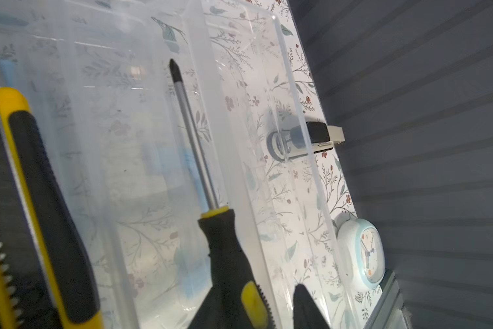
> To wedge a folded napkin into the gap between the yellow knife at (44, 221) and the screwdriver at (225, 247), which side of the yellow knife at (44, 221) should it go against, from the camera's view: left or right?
right
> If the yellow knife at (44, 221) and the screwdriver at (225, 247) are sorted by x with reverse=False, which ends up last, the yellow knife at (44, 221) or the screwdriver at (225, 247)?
the screwdriver
